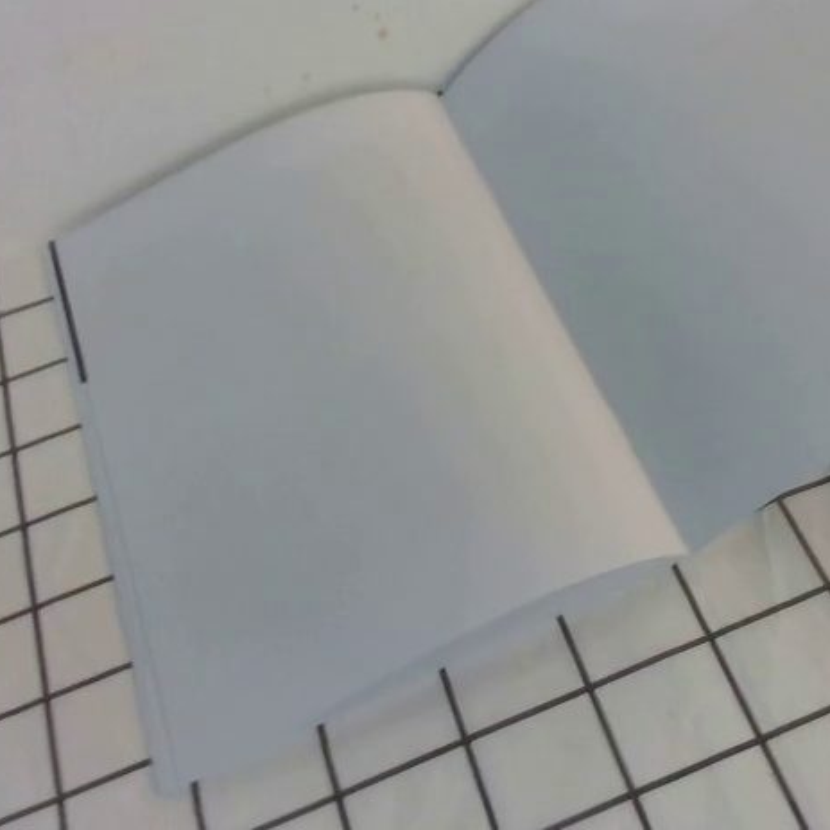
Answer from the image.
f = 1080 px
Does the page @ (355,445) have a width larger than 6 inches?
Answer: yes
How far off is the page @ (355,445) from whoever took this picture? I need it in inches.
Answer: around 17.7 inches
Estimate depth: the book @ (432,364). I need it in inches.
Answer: around 18.3 inches
